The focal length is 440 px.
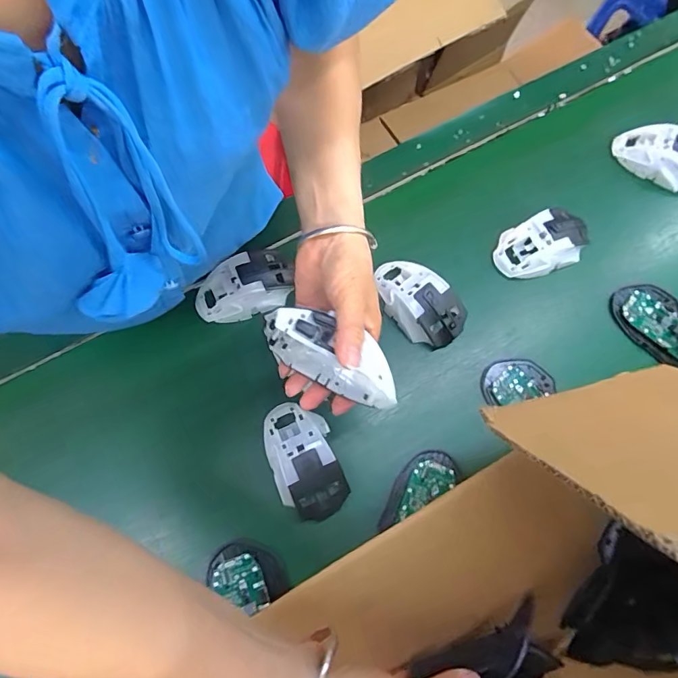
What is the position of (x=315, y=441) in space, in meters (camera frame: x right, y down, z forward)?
(-0.022, 0.099, 0.425)

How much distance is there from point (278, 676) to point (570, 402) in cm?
32.4

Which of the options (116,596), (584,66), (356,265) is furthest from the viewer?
(584,66)

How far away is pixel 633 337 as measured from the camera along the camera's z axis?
1.630 feet

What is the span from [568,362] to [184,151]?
0.517 metres

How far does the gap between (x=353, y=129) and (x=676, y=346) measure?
417 mm

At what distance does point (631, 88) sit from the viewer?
60.6 cm

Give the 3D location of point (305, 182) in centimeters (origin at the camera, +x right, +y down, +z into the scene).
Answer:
(-2.7, -12.5, 35.2)

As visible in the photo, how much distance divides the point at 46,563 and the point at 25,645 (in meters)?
0.034

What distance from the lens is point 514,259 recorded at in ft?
1.688

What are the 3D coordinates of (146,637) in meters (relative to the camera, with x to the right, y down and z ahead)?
(-0.098, 0.153, 0.226)

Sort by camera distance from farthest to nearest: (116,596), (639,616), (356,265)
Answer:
1. (639,616)
2. (356,265)
3. (116,596)

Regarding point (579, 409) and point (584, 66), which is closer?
point (579, 409)

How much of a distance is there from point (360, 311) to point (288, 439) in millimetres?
178

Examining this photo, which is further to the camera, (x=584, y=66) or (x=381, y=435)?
(x=584, y=66)

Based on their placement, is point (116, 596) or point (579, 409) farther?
point (579, 409)

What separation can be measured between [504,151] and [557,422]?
0.377 meters

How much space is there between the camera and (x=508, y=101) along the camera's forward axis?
1.987 ft

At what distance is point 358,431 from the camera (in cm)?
46.4

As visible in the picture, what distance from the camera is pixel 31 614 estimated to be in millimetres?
209

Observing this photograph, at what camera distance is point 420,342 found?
48.7 centimetres

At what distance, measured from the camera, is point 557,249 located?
0.497 metres

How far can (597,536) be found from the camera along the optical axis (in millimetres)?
382
